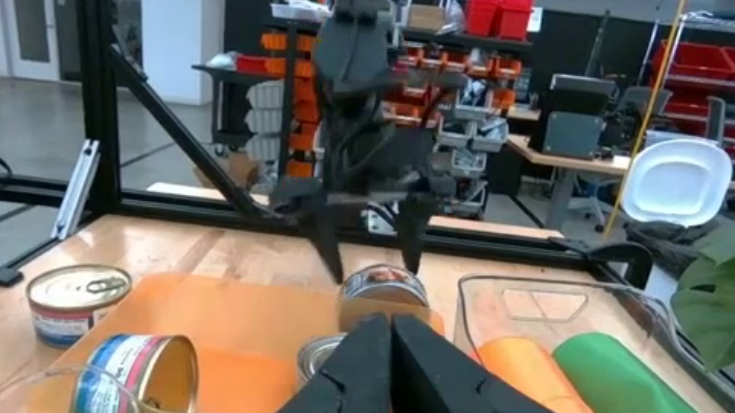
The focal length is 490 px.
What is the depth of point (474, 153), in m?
2.157
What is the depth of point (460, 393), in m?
0.068
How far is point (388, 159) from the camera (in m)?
0.428
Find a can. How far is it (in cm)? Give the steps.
Pixel: (76, 291)
Opposite edges: (35, 328), (105, 265)
Size in pixels = √((105 − 35)² + (328 − 265)²) = 94 px
True size ≈ 8.0 cm
Distance from the camera = focal length × true size ÷ size in pixels = 490 × 8.0 ÷ 94 = 41.7 cm
